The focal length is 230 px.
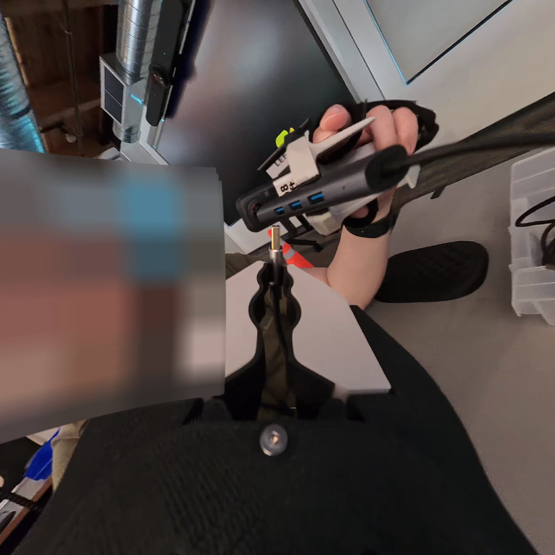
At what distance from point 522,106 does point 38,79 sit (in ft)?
15.776

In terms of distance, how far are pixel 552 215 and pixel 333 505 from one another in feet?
1.631

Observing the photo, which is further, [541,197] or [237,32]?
[237,32]

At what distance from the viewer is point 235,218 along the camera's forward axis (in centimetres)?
229.0

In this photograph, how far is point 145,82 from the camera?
2.718 meters

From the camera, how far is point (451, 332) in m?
0.326

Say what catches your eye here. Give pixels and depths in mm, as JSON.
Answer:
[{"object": "orange cone", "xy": [295, 256], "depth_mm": 1944}, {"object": "dark screen", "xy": [255, 75], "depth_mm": 1282}, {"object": "metal plug", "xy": [274, 240], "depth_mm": 132}]

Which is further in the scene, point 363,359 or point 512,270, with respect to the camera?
point 512,270

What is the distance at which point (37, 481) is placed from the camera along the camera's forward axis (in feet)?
4.553

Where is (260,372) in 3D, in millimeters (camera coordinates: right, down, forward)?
(-6, 32, 78)

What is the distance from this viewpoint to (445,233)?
47.0 cm

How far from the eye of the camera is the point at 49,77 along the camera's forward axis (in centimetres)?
272.7

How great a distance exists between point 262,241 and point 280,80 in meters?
2.666

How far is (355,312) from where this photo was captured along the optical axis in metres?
0.091

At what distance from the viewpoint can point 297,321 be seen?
0.088 metres

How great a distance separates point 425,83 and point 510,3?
0.559m

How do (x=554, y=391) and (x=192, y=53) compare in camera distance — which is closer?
(x=554, y=391)

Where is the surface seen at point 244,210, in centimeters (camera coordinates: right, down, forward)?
(-3.8, -7.7, 26.6)
